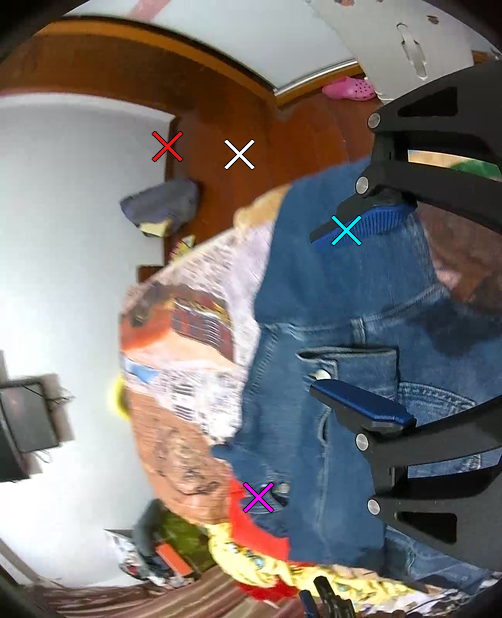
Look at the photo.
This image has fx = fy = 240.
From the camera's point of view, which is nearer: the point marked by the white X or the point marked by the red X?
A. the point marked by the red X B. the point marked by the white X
B

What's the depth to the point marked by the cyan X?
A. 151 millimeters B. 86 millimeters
B

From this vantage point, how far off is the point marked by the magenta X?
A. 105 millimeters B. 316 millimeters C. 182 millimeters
B

